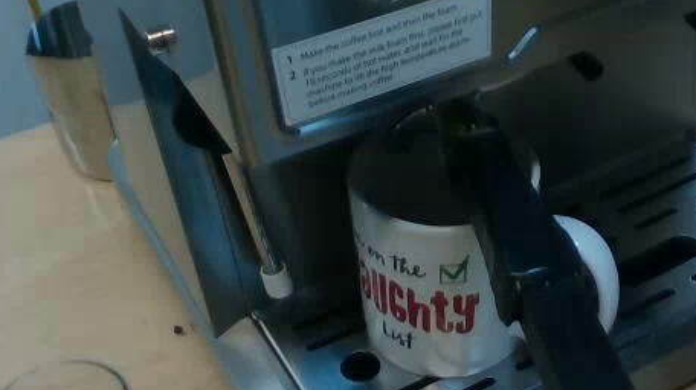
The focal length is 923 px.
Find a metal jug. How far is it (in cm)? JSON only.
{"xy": [73, 86], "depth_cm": 54.8}
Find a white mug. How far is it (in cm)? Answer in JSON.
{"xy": [423, 302], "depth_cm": 38.6}
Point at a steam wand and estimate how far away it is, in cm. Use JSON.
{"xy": [254, 222], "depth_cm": 39.5}
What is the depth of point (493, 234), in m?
0.288
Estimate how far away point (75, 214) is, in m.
0.581
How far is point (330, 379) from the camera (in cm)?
42.4
